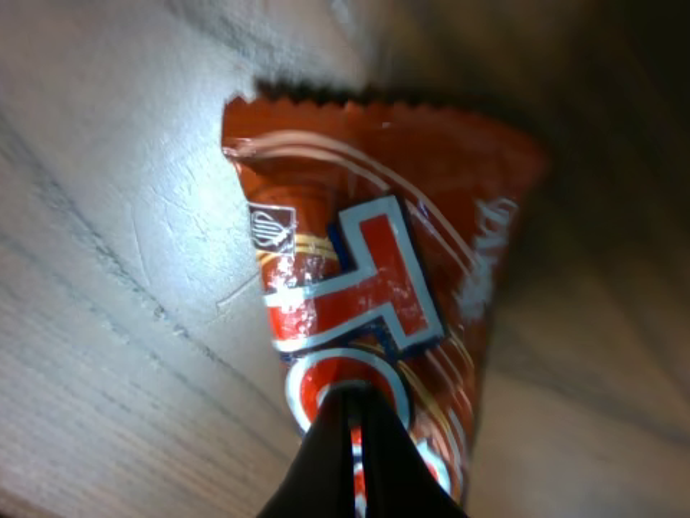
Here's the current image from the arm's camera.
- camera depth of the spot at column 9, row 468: 16.1cm
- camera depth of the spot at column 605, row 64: 8.0cm
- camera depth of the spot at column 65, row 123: 9.5cm
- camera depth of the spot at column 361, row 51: 8.3cm
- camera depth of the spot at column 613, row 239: 9.7cm
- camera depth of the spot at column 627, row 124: 8.5cm
